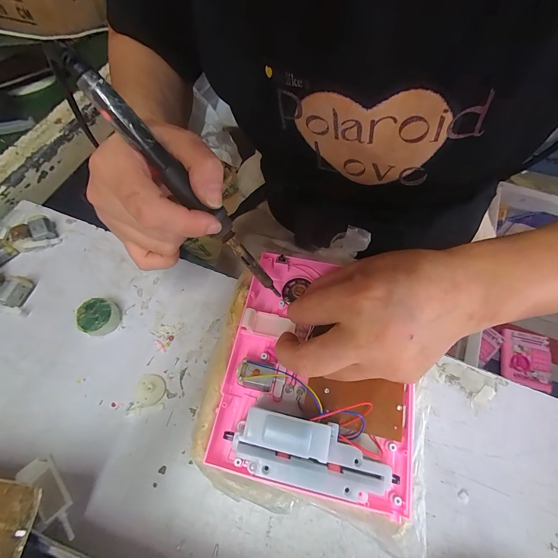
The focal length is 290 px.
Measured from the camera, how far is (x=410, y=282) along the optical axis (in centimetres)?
16.5

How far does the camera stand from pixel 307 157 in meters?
0.315

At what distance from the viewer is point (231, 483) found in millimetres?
192

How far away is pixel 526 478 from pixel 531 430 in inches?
1.41

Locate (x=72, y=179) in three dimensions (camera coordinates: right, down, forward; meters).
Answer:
(-0.286, -0.137, 0.399)

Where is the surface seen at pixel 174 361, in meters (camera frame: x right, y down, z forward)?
(-0.092, 0.073, 0.255)

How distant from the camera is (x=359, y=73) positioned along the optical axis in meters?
0.174

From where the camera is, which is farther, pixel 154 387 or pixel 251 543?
pixel 154 387

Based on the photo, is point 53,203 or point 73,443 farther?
point 53,203

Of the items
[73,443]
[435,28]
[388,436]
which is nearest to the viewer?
[435,28]

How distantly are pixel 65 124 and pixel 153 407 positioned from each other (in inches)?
15.03

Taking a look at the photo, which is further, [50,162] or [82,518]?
[50,162]

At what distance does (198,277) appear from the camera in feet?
0.955

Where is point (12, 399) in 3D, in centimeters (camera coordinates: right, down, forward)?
(-22.6, 10.2, 24.5)

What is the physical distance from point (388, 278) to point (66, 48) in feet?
2.025

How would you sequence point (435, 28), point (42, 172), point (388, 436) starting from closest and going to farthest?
point (435, 28), point (388, 436), point (42, 172)

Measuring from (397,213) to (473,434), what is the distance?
206mm

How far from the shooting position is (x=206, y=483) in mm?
216

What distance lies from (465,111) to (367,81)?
0.061 meters

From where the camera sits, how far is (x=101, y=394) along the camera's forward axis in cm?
24.4

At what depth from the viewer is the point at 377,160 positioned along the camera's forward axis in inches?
8.61

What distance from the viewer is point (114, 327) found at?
10.55 inches

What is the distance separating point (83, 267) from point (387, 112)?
0.308 metres
